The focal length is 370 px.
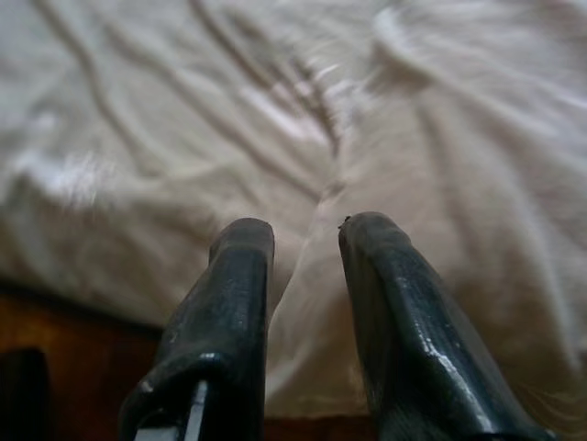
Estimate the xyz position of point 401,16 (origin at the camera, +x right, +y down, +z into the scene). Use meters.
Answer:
(0.072, -0.134, 0.248)

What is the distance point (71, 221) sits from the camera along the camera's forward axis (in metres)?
0.272

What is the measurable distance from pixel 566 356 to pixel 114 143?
12.43 inches

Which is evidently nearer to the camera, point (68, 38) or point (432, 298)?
point (432, 298)

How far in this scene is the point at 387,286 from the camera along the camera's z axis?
0.211 ft

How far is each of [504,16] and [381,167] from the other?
0.348ft

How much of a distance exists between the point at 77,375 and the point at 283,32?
909 millimetres

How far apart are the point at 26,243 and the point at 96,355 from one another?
0.720 m

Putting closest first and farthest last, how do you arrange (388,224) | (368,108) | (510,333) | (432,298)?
(432,298) → (388,224) → (510,333) → (368,108)

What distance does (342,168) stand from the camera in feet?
0.830

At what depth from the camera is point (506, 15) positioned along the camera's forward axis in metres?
0.206

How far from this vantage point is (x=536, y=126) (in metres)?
0.191

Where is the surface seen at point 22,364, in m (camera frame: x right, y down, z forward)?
(-0.625, 0.341, 0.852)

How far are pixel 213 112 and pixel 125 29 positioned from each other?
101 millimetres

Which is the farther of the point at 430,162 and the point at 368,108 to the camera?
the point at 368,108

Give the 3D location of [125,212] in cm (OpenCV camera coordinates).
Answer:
(-12.4, -0.2, 27.2)

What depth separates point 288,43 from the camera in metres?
0.301

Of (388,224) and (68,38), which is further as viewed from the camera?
(68,38)

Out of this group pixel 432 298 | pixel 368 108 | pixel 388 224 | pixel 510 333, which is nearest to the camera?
pixel 432 298

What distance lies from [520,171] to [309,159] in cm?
14.2

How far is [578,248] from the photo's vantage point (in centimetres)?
18.7

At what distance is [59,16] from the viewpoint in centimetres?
29.3

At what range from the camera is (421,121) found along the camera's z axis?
0.209 meters
